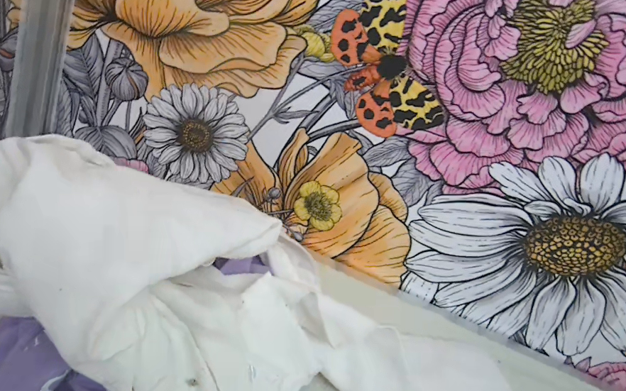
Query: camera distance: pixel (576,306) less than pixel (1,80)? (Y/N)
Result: N.
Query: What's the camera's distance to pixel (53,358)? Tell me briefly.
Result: Pixel (53,358) is at a depth of 10.6in.
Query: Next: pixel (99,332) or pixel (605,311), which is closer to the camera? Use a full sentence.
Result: Comparing pixel (99,332) and pixel (605,311), the smaller distance from the camera belongs to pixel (99,332).
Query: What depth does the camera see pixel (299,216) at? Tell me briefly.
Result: Pixel (299,216) lies at roughly 23.6in from the camera.
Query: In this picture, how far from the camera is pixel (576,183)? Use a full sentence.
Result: The distance from the camera to pixel (576,183) comes out to 22.1in.
